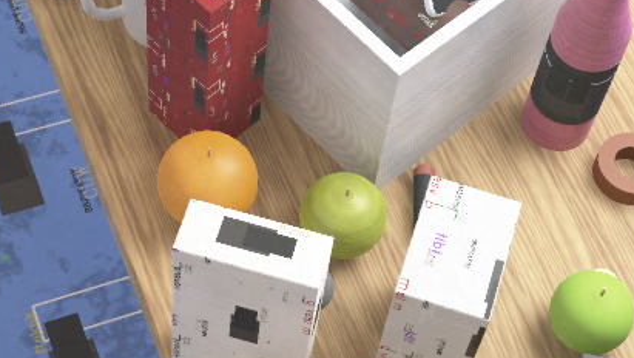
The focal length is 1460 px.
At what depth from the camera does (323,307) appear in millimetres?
1117

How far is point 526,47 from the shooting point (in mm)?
1211

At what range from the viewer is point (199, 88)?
1119 mm

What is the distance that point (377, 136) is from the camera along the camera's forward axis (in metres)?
1.129

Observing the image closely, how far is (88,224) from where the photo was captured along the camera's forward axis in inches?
77.79

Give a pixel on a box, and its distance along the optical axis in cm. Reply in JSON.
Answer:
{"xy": [207, 31], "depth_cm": 105.1}

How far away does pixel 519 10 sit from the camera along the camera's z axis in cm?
113.4

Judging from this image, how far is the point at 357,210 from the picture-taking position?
111.5cm

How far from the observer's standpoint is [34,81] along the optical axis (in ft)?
6.854
